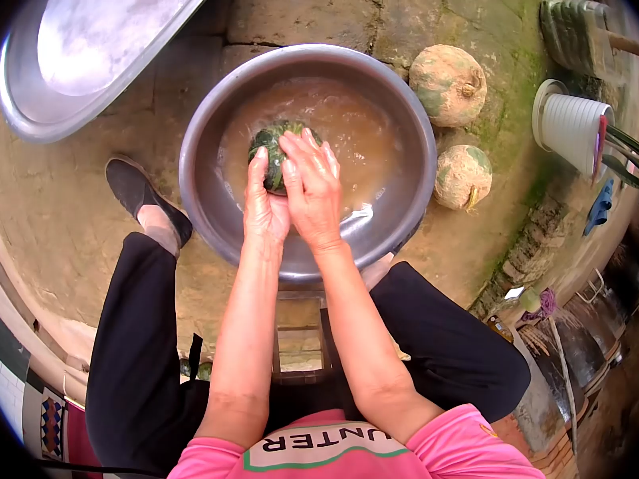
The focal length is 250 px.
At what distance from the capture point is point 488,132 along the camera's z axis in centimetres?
41.9

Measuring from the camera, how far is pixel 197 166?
1.005ft

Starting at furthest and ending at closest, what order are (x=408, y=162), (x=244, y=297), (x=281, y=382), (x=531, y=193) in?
(x=531, y=193)
(x=281, y=382)
(x=408, y=162)
(x=244, y=297)

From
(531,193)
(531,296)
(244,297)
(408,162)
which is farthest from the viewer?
(531,296)

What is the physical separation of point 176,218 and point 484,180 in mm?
596

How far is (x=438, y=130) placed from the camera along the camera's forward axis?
0.416m

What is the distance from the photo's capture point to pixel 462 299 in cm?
82.9

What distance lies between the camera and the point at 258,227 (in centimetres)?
31.4

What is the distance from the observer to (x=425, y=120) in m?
0.292

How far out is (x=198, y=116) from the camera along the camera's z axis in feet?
0.807

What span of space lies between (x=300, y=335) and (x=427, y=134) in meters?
0.700

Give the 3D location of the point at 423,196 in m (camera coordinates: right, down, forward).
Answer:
(0.171, -0.069, 0.373)

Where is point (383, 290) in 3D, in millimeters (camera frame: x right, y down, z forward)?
(113, 91, 419)

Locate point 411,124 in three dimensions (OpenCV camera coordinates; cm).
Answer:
(13.4, -16.9, 31.4)

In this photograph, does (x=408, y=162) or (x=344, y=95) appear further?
(x=408, y=162)

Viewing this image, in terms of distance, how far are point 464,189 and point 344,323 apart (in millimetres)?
336

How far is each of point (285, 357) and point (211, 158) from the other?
76.5cm

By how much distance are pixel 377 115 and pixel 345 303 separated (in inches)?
11.52

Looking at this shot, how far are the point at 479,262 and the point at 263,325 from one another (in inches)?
28.87

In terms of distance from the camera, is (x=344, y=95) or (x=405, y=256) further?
(x=405, y=256)

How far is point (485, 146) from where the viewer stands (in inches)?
17.36

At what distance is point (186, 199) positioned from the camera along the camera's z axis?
311 millimetres
